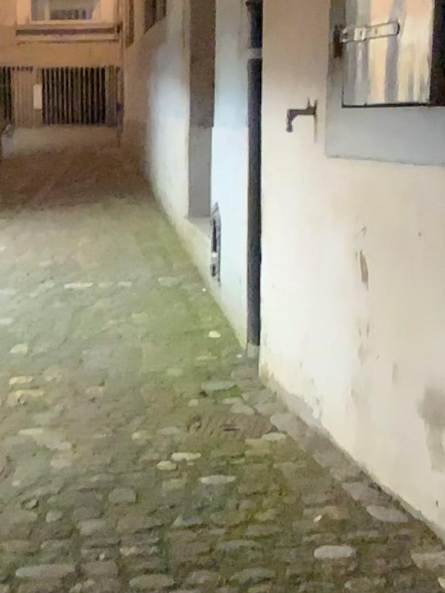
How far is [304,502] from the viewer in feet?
10.1

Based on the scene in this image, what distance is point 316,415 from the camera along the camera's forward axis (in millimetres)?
3647

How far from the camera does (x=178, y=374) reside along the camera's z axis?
4.13 meters

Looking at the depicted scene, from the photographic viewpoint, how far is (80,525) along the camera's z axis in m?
2.92

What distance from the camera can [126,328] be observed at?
468cm

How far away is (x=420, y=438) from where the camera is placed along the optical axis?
2941 mm

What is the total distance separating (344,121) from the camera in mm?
3265

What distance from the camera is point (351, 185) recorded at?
3.30 metres
